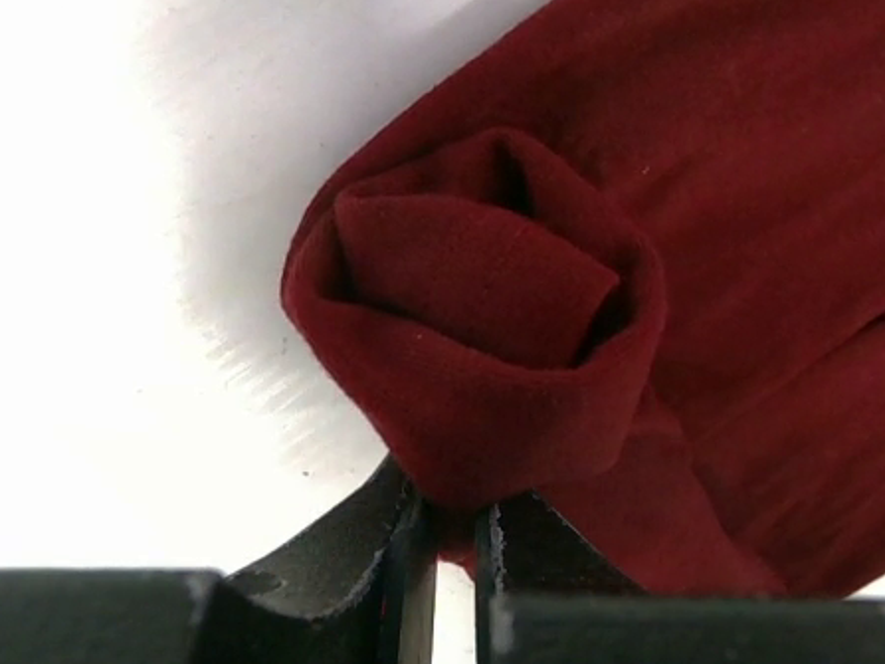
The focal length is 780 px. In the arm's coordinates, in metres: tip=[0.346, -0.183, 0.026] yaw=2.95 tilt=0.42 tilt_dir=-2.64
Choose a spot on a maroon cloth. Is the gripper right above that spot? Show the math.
Maroon cloth: at (741, 264)
Where the gripper would land: (442, 395)
Offset right in the image ~ 0.065 m
Offset up in the image ~ 0.022 m
Image right, in the arm's axes = (cos(yaw), sin(yaw)) = (cos(2.95), sin(2.95)) = (-0.982, 0.190)
Image up, in the arm's axes = (-sin(yaw), cos(yaw)) = (-0.190, -0.982)
Move = offset right * image right + offset up * image up = 0.065 * (-0.982, 0.190) + 0.022 * (-0.190, -0.982) = (-0.068, -0.009) m
Goal = tip + move = (0.346, -0.183) + (-0.068, -0.009) = (0.278, -0.192) m
Distance to move = sqrt((-0.068)**2 + (-0.009)**2) = 0.069 m
Lined up (within 0.02 m)? 0.069 >= 0.02, so no
